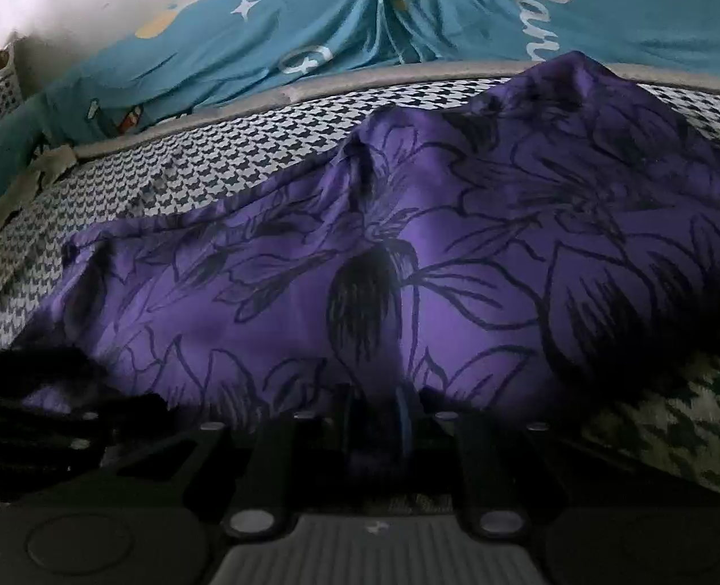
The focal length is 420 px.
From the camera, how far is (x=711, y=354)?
5.30 inches

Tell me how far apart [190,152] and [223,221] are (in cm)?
21.9

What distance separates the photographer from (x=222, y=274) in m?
0.246

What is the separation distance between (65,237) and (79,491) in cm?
48.0

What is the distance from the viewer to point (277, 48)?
1.535 feet

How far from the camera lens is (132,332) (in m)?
0.229

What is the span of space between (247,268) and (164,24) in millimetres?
536

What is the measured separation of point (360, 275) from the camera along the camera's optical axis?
0.655 ft

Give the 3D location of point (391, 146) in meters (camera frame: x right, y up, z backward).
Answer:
(0.019, 0.089, -0.249)

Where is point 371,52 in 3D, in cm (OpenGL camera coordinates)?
(1.2, 27.8, -43.6)

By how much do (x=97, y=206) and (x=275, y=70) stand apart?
0.282m

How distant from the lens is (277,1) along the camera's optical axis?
438mm

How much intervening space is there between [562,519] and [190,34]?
0.659m

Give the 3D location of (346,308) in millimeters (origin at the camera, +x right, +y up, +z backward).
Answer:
(-6, -7, -191)

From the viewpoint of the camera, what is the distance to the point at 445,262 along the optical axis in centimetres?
16.7

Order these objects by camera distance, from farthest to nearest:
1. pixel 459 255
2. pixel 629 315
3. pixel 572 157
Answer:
1. pixel 572 157
2. pixel 459 255
3. pixel 629 315

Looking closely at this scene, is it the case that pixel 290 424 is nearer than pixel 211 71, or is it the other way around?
pixel 290 424

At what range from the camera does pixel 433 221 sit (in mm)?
184

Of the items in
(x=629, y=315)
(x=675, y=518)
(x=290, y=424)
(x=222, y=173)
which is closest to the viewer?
(x=675, y=518)

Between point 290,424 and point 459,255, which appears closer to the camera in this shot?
point 290,424

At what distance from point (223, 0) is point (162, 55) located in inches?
5.17

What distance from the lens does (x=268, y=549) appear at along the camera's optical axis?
4.9cm
